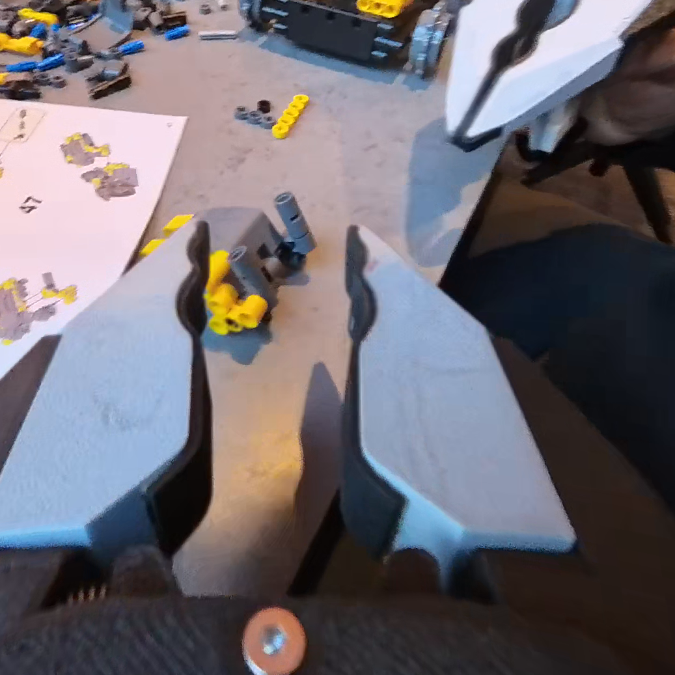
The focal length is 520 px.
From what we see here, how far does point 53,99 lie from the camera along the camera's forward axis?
0.818 ft

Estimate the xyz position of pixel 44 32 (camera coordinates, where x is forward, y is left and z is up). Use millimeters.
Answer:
(282, 182, 190)

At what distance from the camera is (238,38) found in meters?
0.312

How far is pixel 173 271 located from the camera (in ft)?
0.345

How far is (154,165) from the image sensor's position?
23.0 centimetres

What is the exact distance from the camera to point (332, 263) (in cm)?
21.2

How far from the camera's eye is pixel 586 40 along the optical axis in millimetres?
186

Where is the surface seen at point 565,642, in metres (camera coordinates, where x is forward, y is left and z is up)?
(0.060, -0.022, -0.029)

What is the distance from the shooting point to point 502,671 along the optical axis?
0.178 ft

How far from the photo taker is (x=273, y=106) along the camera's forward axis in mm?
272

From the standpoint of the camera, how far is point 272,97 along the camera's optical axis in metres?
0.277
